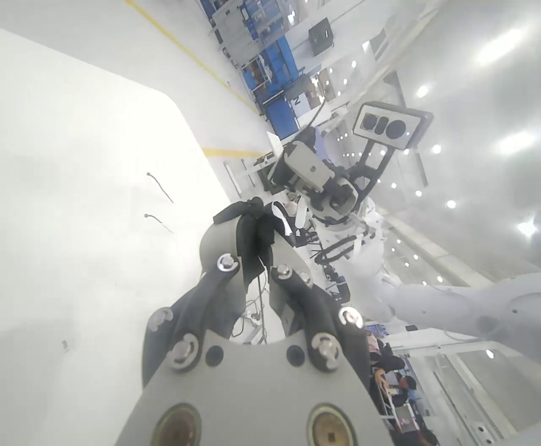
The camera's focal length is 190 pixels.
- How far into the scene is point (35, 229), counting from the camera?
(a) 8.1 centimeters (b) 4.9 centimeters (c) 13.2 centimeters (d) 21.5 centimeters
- d
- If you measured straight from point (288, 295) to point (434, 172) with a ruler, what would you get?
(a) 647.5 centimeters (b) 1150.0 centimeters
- a
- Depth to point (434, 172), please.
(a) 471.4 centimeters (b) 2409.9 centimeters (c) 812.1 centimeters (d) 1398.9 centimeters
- a
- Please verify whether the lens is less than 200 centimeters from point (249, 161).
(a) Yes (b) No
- b
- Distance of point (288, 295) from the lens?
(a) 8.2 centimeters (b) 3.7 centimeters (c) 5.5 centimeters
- a
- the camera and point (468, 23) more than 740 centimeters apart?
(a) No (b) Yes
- a
